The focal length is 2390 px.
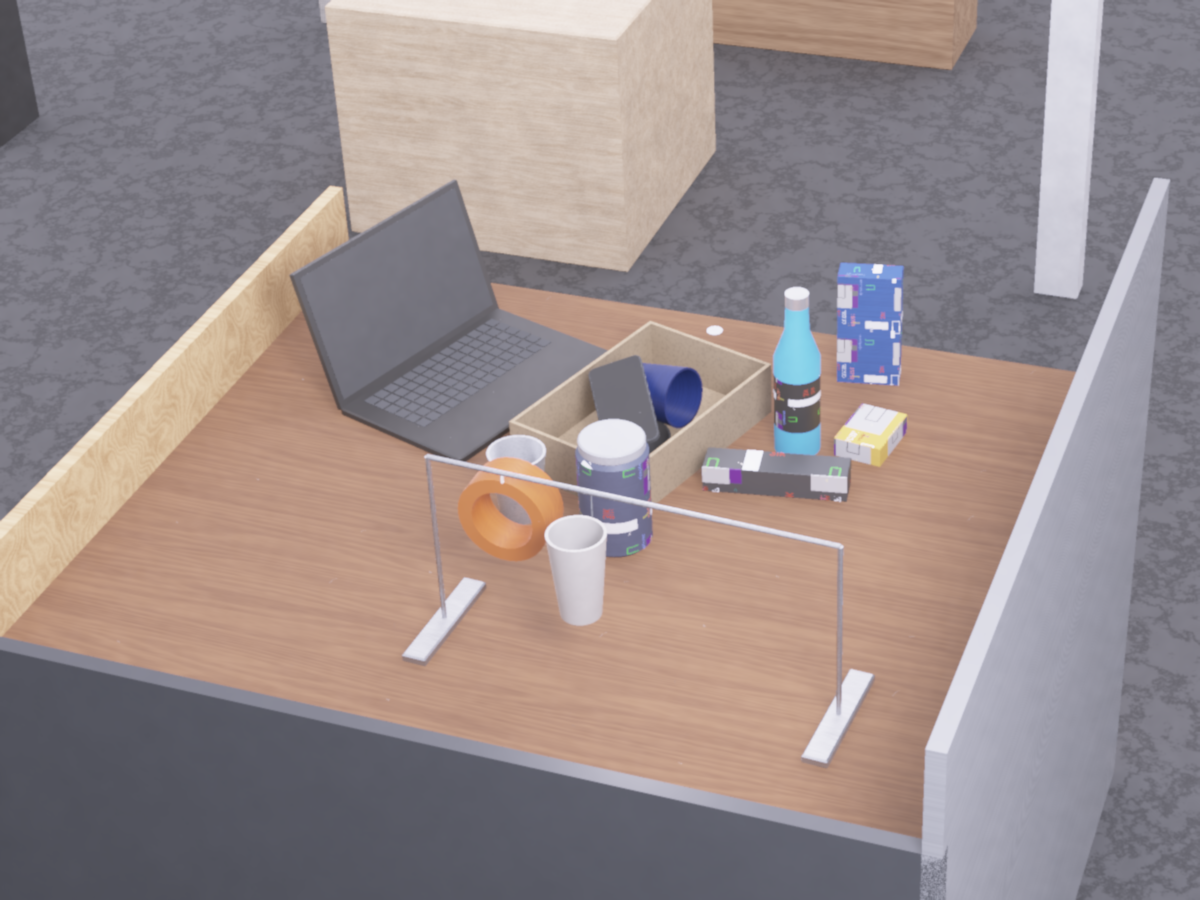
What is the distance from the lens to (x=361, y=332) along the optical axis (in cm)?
324.6

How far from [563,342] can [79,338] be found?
70.20 inches

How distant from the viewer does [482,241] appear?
16.465ft

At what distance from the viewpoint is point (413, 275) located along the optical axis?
10.854 ft

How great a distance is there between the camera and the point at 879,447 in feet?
10.035

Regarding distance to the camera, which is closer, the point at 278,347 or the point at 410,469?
the point at 410,469

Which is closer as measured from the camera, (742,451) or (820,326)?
(742,451)

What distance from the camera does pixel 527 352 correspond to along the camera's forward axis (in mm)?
3322

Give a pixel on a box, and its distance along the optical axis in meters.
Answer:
(776,474), 3.008 meters

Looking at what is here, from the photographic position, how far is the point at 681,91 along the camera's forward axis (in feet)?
16.612

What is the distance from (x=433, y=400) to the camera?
3.233 m

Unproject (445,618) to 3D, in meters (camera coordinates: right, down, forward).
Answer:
(-0.183, 0.200, 2.833)

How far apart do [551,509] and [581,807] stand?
0.437 meters

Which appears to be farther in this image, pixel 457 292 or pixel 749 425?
pixel 457 292

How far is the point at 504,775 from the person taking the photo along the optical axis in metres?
2.390

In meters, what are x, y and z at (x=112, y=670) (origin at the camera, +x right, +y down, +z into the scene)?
(-0.516, 0.233, 2.529)

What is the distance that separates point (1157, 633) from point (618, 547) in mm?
1308

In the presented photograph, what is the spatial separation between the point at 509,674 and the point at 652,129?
7.754ft
